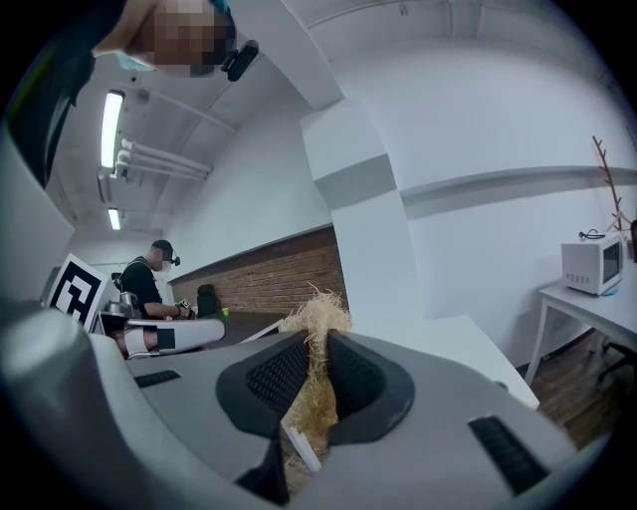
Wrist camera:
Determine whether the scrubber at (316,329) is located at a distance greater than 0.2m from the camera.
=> No.
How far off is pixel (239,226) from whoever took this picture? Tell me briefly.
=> Somewhere near 1.4m.
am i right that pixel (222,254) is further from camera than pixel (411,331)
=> Yes.
